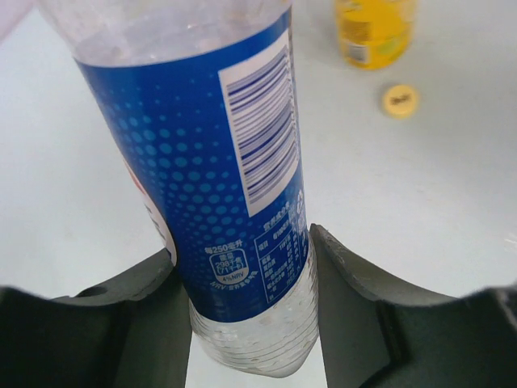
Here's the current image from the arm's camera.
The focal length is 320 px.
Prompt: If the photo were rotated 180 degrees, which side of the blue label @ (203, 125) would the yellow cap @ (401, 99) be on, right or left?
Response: left

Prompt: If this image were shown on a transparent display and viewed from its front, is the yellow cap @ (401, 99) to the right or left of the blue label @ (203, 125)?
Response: right

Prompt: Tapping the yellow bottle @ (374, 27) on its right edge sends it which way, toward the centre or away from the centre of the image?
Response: toward the centre

